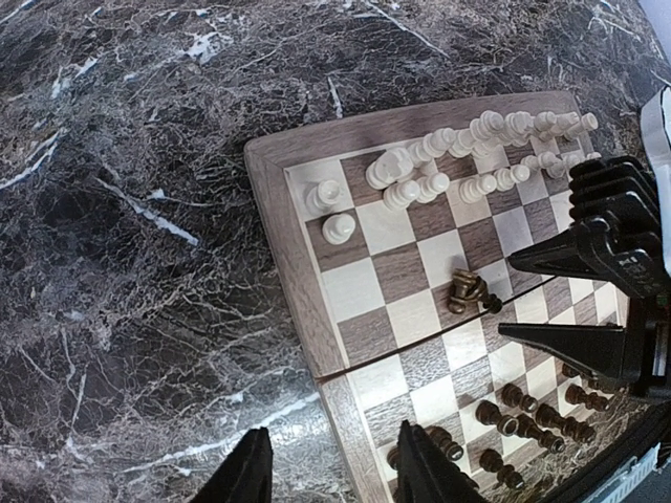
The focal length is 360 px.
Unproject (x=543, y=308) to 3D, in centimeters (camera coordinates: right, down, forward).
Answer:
(16.0, 4.1, 23.0)

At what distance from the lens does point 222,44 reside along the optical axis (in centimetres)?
22.2

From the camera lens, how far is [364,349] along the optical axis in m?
0.20

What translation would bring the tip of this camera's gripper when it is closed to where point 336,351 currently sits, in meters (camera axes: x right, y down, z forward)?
(0.003, 0.002, 0.109)

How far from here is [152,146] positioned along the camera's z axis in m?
0.21

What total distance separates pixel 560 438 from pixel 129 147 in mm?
347

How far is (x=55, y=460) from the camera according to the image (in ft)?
0.61

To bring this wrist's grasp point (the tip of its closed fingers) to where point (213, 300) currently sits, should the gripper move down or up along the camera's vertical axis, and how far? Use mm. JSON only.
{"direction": "up", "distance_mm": 25}

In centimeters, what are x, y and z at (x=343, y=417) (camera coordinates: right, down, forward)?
(1.0, 9.8, 20.0)

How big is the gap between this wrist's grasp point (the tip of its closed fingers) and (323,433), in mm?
147

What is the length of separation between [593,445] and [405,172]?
1.188ft

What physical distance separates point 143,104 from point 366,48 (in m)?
0.17

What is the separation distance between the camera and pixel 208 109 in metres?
0.22

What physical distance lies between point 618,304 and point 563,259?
148 millimetres

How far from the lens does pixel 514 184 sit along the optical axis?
23.0cm

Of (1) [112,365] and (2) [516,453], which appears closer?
(1) [112,365]

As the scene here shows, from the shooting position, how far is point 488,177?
0.642 ft

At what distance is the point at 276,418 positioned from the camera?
218mm

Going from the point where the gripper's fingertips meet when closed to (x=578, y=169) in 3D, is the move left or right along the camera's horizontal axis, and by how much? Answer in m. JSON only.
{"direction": "right", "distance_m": 0.077}

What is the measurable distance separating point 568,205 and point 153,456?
0.36 m

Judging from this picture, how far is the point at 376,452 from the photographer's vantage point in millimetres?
203

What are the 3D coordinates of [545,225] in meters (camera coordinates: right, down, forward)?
(0.163, -0.020, 0.234)

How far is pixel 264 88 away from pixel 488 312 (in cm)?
21.2

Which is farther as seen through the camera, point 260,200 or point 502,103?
point 502,103
